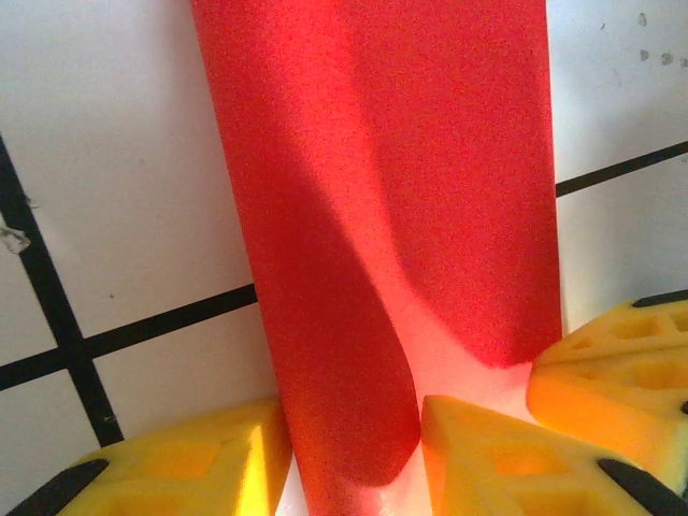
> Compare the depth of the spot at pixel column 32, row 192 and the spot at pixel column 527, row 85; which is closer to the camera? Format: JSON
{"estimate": "spot at pixel column 32, row 192"}
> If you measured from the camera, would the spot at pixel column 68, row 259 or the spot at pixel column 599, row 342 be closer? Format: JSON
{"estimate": "spot at pixel column 68, row 259"}
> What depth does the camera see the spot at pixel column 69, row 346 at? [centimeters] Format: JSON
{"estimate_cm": 7.2}
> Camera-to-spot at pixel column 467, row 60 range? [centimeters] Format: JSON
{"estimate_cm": 9.5}
